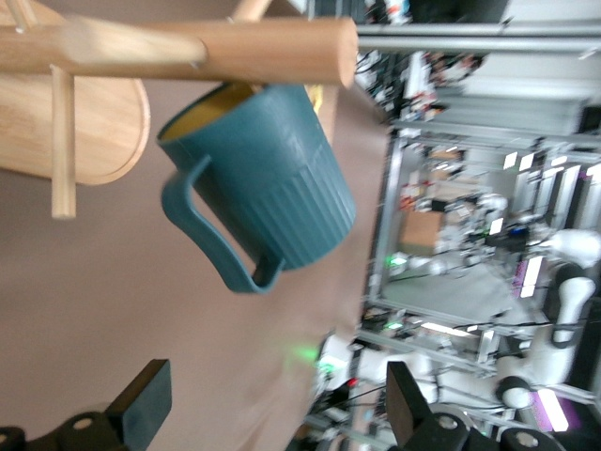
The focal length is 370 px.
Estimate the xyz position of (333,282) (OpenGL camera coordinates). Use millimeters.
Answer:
(115, -200, -1384)

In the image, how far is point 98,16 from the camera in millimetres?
343

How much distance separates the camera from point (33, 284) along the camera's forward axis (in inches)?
13.00

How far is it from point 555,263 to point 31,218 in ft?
3.853

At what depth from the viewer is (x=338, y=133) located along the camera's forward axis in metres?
1.093

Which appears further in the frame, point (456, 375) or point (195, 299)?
point (456, 375)

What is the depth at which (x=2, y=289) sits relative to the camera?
30.7 cm

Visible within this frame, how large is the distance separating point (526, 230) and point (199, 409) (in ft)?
3.168

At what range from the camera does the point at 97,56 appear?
0.150 meters

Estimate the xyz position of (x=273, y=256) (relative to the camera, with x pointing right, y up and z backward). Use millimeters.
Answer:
(-16, -14, -191)

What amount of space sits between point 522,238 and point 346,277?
0.720 meters

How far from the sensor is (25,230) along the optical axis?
12.45 inches

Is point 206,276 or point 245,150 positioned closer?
point 245,150

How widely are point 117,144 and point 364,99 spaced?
3.559 ft

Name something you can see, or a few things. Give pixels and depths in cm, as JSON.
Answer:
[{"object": "pole", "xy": [236, 53], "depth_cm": 14.2}, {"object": "cup", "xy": [272, 179], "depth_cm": 16.6}]

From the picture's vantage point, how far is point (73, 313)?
0.373 meters

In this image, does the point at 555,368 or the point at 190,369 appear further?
the point at 555,368

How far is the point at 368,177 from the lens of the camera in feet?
5.205
